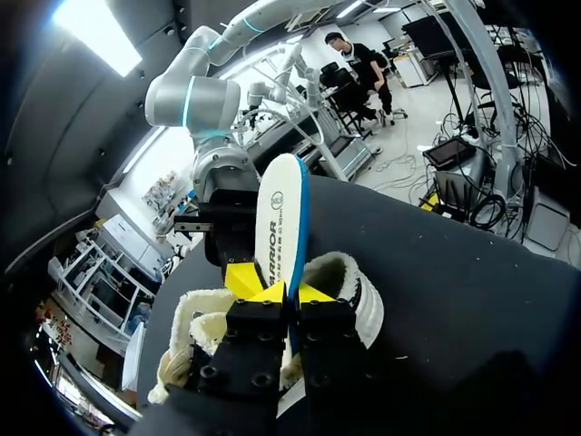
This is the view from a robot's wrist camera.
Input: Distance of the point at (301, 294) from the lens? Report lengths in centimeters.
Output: 9.9 cm
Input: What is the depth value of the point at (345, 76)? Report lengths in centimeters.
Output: 205.1 cm
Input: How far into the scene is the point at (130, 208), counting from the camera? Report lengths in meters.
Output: 3.344 m
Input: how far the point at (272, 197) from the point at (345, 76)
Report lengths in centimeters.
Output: 275.7 cm
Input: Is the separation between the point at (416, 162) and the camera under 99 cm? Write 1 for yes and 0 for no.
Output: 0
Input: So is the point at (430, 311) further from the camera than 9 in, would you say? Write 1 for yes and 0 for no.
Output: 0
